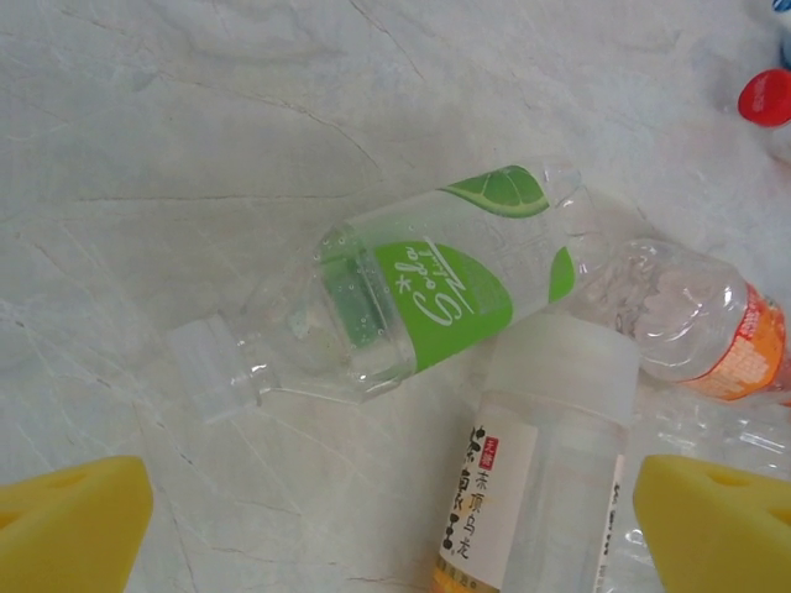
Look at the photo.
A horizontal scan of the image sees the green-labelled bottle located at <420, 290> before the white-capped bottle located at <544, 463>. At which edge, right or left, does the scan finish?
right
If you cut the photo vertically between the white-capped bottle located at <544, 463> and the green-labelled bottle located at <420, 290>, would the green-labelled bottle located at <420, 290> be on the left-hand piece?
yes
